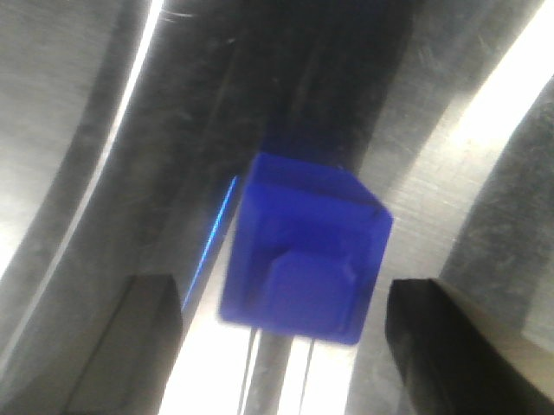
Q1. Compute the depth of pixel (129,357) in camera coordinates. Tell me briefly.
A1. 3.1 in, roughly.

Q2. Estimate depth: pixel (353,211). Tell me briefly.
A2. 4.4 in from the camera.

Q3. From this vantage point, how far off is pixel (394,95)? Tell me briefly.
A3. Somewhere near 6.6 in.

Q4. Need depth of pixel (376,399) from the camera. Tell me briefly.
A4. About 7.8 in from the camera.

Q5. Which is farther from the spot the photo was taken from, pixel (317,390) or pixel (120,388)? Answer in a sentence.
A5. Pixel (317,390) is more distant.

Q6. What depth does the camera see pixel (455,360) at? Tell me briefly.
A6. Close to 3.2 in.

